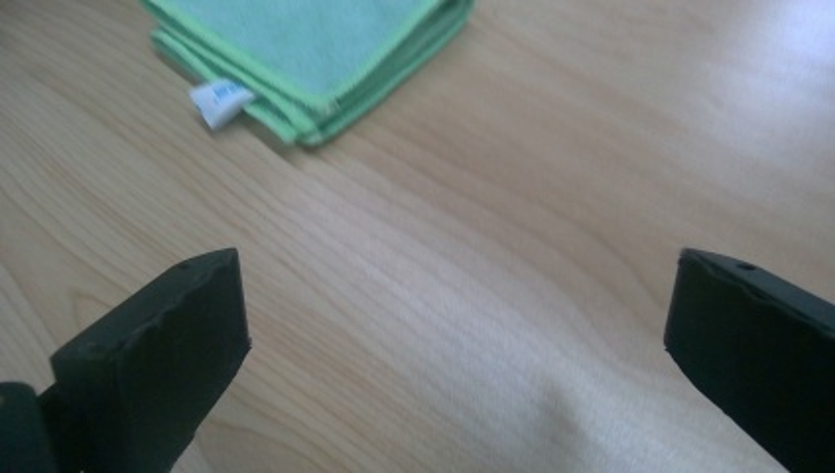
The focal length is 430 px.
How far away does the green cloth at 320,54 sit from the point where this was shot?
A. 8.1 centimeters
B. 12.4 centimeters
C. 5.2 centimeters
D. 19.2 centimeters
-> D. 19.2 centimeters
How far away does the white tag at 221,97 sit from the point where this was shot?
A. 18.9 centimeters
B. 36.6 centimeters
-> A. 18.9 centimeters
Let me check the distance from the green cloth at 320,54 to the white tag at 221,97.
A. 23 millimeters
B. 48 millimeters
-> B. 48 millimeters
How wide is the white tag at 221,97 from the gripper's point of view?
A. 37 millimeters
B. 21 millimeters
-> B. 21 millimeters
